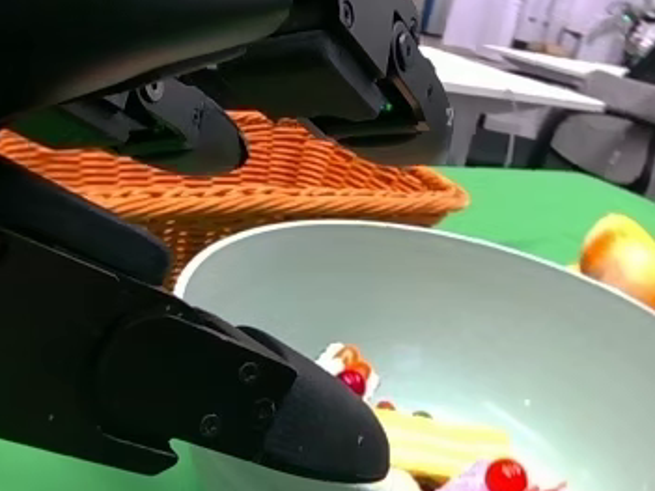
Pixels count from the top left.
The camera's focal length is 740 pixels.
Q1. From this vantage point, how far off is the spot at (161, 223)?
A1. 35.2cm.

Q2. Depth check: which is nearer the camera, the spot at (534, 271) or the spot at (521, 196)?
A2. The spot at (534, 271).

Q3. Less than 20cm from the camera: is that where the spot at (237, 254) is? (yes/no)
A3. No.

Q4. How distant is the spot at (521, 196) from the spot at (534, 271)?
A4. 47.5cm.

